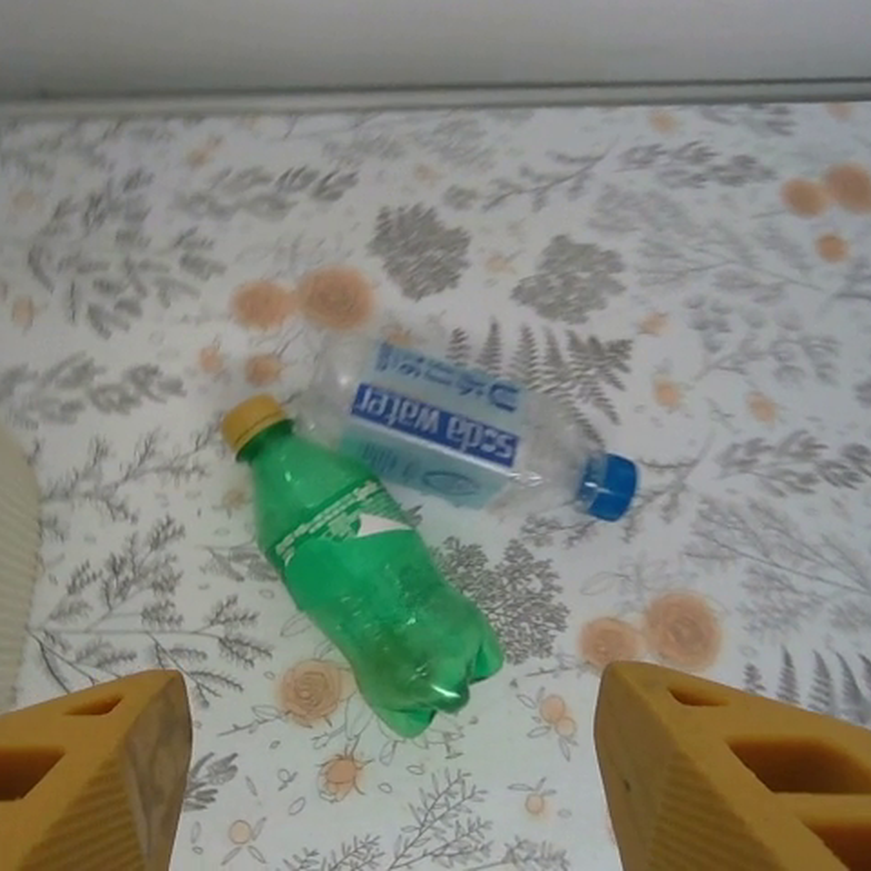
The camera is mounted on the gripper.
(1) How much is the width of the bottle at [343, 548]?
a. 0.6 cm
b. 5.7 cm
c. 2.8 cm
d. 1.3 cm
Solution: b
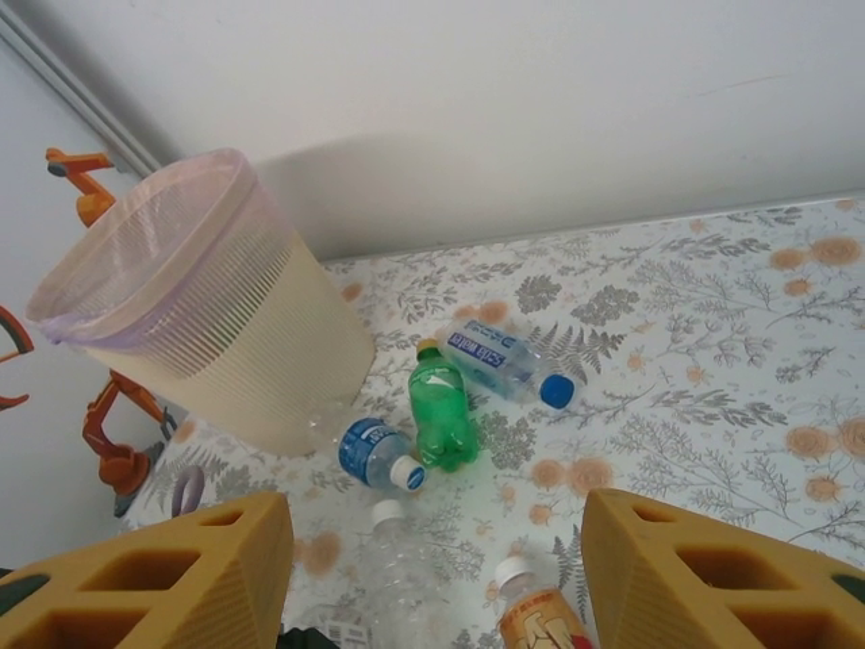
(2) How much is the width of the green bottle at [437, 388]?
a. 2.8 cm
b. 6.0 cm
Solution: b
